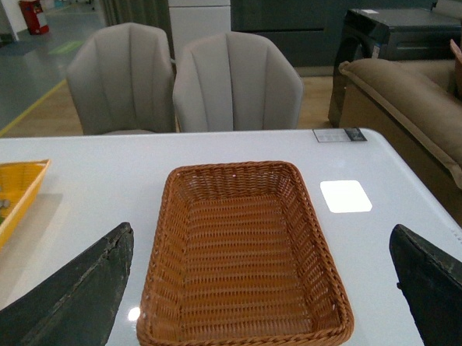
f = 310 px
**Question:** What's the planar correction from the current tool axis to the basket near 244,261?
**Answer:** 0.4cm right, 30.4cm down

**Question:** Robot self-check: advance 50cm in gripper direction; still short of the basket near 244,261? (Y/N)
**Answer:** N

